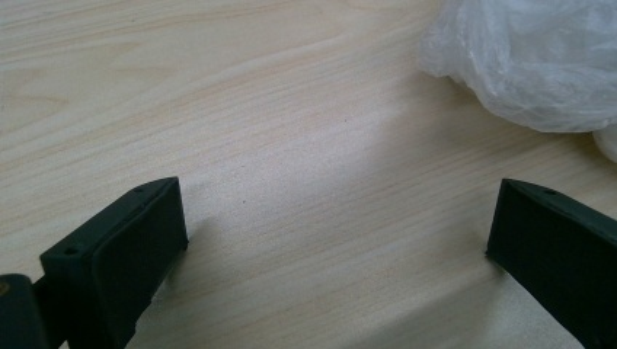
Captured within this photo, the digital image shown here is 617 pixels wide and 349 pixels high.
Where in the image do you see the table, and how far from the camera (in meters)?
(219,109), 0.123 meters

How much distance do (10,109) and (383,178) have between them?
0.477 ft

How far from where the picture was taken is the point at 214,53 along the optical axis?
136mm

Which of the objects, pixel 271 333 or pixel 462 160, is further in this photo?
pixel 462 160

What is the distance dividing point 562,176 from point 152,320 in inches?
5.65

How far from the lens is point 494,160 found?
4.48 inches

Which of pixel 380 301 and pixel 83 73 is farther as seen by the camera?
pixel 83 73

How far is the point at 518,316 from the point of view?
0.09 meters

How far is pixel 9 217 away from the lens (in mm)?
103

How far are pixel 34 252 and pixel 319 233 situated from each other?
0.09 m

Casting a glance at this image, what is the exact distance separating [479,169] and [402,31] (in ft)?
0.24

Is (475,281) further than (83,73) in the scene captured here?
No

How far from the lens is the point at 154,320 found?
0.299 feet

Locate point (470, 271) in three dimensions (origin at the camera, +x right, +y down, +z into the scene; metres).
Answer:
(0.050, 0.030, 0.097)

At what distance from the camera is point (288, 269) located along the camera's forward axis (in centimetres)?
9.7

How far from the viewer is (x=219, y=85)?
128 millimetres

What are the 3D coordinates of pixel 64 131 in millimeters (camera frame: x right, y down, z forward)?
(-92, -16, 118)

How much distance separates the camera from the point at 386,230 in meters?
0.10
